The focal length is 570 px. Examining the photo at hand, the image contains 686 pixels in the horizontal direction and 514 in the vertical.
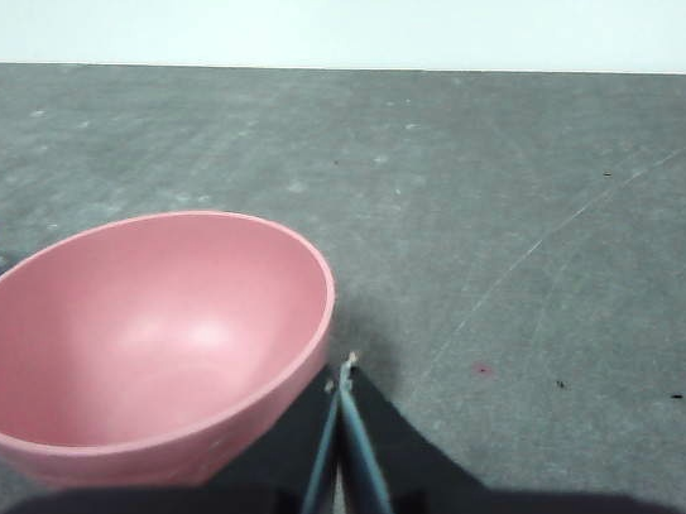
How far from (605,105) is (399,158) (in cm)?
25.1

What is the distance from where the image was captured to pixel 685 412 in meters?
0.265

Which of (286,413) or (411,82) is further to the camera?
(411,82)

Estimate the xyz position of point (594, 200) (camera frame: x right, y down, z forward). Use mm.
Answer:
(190, -43, 435)

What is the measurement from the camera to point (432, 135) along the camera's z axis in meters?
0.555

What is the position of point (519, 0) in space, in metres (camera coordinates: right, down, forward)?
(0.208, -0.302, 0.681)

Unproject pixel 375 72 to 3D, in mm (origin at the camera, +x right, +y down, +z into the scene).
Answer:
(42, -236, 733)

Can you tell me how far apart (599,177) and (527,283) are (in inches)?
6.62

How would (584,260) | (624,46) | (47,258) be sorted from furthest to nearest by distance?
(624,46)
(584,260)
(47,258)

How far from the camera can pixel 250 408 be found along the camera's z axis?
0.595 ft

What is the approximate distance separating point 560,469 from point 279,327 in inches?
5.55

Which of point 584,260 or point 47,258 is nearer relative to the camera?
point 47,258

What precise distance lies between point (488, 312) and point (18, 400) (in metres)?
0.240

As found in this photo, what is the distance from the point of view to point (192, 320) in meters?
0.301

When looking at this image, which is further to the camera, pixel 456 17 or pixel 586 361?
pixel 456 17

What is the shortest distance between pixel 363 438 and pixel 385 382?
0.199 meters

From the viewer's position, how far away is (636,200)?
432mm

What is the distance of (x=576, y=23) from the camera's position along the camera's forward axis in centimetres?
68.4

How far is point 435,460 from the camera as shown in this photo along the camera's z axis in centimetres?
8.7

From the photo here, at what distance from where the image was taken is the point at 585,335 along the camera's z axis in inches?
12.23

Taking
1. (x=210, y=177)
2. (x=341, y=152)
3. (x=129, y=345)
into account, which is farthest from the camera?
(x=341, y=152)

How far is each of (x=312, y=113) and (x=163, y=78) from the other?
248 mm

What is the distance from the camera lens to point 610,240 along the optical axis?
1.269ft
